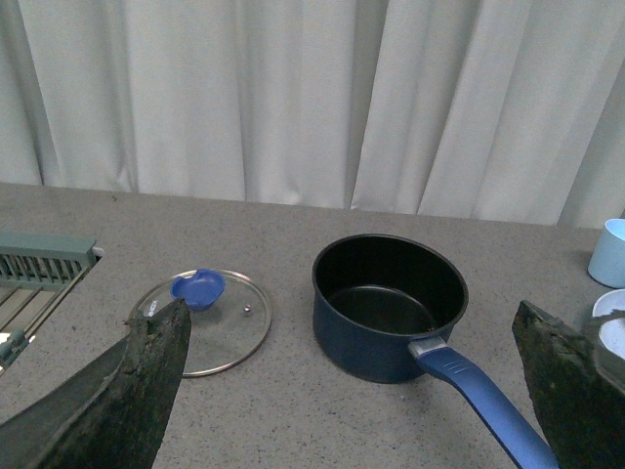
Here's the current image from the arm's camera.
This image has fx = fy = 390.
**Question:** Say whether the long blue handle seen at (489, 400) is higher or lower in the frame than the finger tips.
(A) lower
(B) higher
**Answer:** (A) lower

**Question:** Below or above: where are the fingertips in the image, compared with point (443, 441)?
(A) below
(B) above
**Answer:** (B) above

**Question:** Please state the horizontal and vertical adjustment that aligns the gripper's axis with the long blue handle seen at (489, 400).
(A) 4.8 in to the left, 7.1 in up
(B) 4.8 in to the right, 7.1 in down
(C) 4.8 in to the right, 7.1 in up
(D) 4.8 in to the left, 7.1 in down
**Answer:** (B) 4.8 in to the right, 7.1 in down

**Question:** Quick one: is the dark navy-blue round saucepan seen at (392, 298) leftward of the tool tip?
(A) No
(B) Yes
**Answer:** (A) No

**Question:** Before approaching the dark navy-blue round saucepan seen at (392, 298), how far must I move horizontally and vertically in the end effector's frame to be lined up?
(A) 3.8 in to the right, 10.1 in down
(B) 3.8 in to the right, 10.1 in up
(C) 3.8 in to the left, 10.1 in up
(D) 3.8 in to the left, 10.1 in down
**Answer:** (A) 3.8 in to the right, 10.1 in down

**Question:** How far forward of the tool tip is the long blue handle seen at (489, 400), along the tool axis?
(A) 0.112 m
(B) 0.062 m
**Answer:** (A) 0.112 m

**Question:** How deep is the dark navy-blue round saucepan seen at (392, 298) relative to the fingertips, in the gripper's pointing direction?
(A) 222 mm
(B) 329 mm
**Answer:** (B) 329 mm

